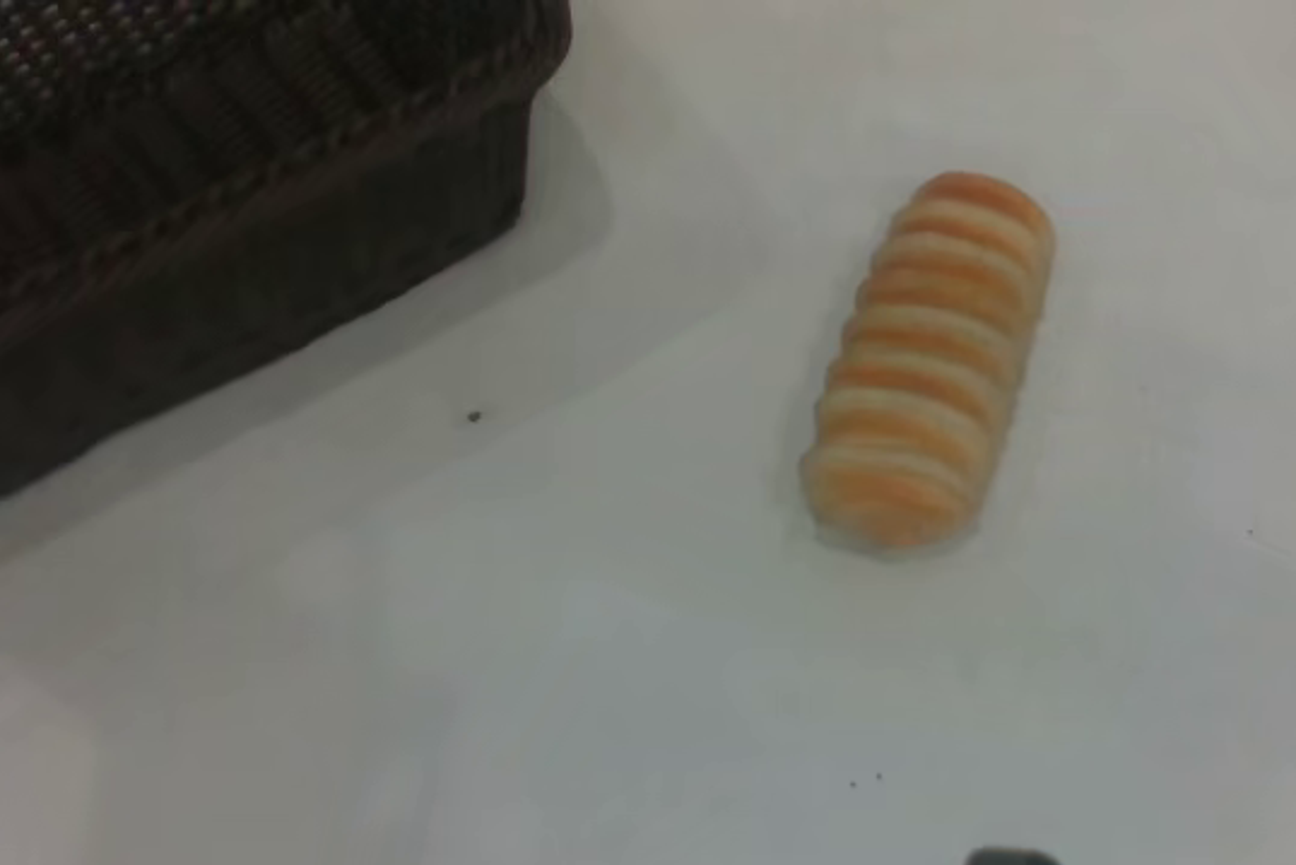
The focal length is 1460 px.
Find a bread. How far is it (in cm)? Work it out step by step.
Location: (914, 410)
Opposite edges: (873, 545), (987, 177)
Size in pixels = √((987 − 873)² + (545 − 177)²) = 385 px
True size ≈ 13.5 cm
Distance = focal length × true size ÷ size in pixels = 1460 × 13.5 ÷ 385 = 51.2 cm
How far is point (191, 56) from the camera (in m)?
0.568
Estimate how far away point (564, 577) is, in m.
0.504
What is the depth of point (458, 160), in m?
0.495
